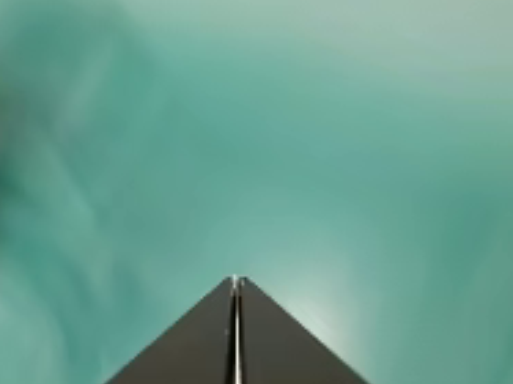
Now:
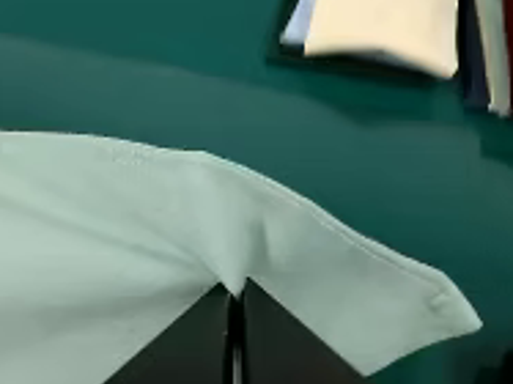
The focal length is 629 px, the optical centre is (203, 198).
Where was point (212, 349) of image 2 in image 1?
on the gripper
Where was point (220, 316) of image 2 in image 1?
on the gripper
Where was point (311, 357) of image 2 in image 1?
on the gripper
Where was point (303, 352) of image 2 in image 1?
on the gripper
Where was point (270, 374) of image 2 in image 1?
on the gripper
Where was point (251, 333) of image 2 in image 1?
on the gripper
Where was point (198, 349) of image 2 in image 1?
on the gripper
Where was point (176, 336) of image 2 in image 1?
on the gripper
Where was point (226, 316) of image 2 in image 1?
on the gripper
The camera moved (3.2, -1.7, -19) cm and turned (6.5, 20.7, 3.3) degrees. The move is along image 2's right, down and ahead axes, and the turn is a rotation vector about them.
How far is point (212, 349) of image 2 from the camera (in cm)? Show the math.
In image 1: it moves with the camera, so can't triangulate
Depth ≈ 12.2 cm
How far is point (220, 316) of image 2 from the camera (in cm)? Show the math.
In image 1: it moves with the camera, so can't triangulate
Depth ≈ 13.8 cm
